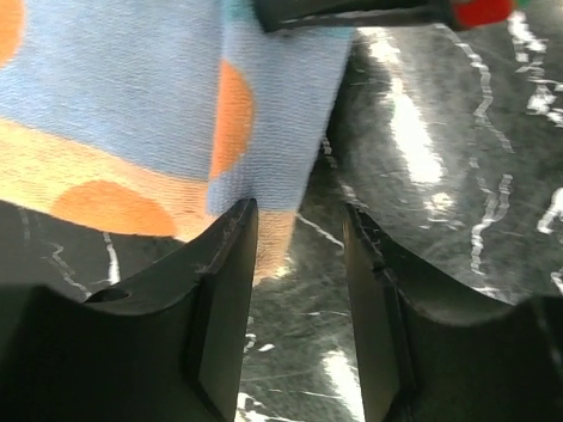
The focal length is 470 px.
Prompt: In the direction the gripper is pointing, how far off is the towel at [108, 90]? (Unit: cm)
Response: 3.0cm

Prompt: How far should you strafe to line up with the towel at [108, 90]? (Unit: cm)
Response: Left: 6.1cm

